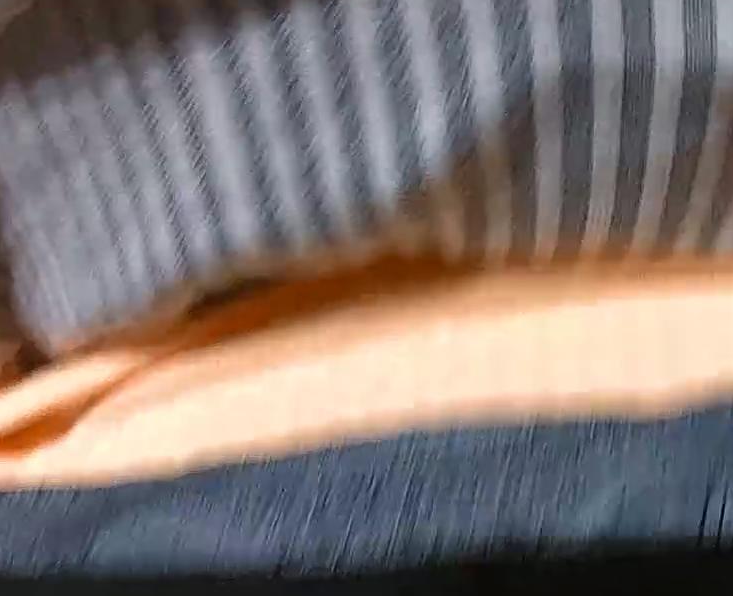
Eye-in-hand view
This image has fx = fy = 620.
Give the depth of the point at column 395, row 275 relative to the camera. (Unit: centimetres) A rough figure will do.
26 centimetres
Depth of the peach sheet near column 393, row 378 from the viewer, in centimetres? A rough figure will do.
23 centimetres
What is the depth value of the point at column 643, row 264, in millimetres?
226 millimetres
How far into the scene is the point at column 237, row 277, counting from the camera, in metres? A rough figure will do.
0.28 metres
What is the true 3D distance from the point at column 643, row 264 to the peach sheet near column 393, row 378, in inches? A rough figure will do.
4 inches
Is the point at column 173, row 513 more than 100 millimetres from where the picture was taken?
yes
